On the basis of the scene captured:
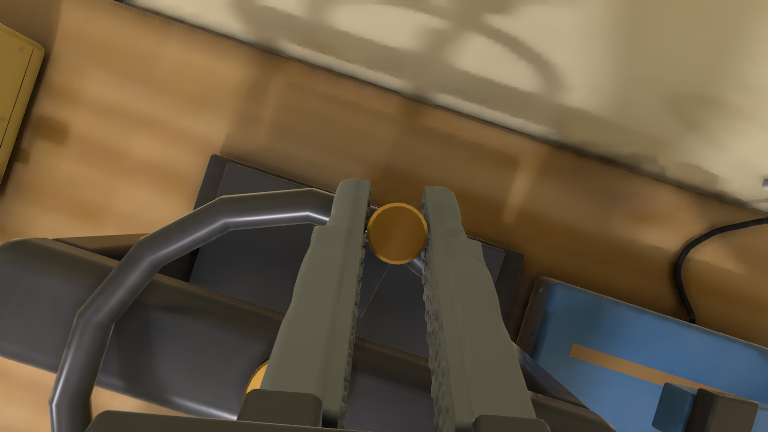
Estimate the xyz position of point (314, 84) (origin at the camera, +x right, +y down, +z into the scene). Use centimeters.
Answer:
(-7.1, -13.4, 46.8)

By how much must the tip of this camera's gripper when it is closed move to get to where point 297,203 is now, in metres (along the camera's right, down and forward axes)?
(-0.037, 0.000, 0.008)

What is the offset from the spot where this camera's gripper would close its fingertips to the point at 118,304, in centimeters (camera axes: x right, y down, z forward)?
(-10.5, 3.8, 0.8)

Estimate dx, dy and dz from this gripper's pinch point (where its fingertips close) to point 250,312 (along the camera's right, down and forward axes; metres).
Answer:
(-0.066, 0.050, 0.047)

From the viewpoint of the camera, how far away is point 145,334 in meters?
0.205

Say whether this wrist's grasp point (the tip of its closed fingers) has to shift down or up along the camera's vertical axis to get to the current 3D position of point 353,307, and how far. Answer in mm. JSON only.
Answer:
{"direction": "down", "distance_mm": 24}

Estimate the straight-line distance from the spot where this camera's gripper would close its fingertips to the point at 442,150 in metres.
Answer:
0.314

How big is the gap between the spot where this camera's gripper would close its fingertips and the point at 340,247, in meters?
0.052

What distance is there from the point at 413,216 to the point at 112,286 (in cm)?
12.1

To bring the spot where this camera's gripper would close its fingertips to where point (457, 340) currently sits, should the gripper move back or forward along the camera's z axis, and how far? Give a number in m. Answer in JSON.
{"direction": "back", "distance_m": 0.075}

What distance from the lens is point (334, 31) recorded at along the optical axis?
14.52 inches

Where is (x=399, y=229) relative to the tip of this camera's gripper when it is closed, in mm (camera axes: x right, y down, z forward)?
(0, 8, -35)

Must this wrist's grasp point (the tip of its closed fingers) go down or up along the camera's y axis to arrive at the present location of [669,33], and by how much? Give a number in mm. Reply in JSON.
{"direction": "up", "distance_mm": 87}

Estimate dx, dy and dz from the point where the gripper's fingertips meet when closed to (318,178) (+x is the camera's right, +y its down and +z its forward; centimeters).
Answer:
(-7.1, -3.4, 29.9)

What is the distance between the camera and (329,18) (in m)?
0.347

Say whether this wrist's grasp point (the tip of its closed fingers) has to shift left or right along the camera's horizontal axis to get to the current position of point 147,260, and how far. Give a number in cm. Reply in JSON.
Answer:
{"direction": "left", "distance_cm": 9.4}

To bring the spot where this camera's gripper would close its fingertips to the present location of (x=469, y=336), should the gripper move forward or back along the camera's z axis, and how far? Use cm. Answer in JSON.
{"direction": "back", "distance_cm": 7.5}

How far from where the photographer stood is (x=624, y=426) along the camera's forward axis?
0.412 meters
